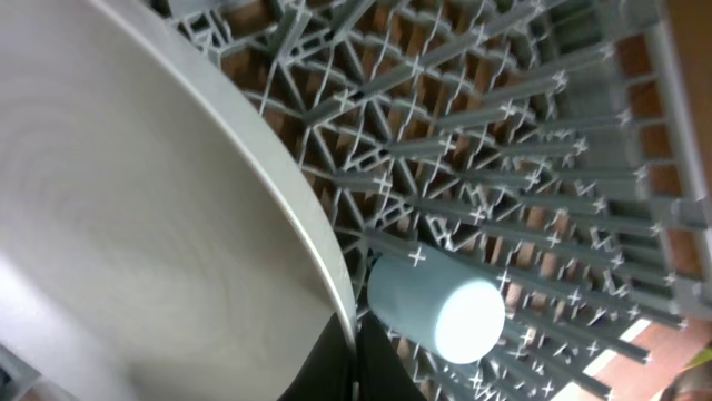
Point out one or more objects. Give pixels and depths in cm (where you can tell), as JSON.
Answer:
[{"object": "plate", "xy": [146, 223]}, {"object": "light-blue cup", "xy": [437, 312], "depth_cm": 22.6}]

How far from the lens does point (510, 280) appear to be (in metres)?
0.350

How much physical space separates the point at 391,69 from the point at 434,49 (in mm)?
39

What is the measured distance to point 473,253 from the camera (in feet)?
1.156

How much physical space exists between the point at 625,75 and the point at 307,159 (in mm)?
289

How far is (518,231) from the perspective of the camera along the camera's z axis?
0.307 meters

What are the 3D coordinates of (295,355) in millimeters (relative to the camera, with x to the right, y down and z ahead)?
(-18, 49, 113)

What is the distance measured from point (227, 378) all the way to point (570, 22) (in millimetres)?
393

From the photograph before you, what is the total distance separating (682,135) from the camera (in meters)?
0.309

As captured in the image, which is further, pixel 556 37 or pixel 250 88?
pixel 556 37

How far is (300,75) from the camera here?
0.282 m

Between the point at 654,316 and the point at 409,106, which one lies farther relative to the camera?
the point at 654,316

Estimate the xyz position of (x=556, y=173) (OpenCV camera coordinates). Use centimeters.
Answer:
(21.0, -2.7, 36.9)

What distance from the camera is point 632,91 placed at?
1.039 feet

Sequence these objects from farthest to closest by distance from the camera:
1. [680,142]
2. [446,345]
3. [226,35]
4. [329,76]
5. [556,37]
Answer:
[556,37] > [680,142] > [329,76] > [226,35] > [446,345]

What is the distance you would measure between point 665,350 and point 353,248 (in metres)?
0.499

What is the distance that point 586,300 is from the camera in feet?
1.155

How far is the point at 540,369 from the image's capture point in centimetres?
38.8
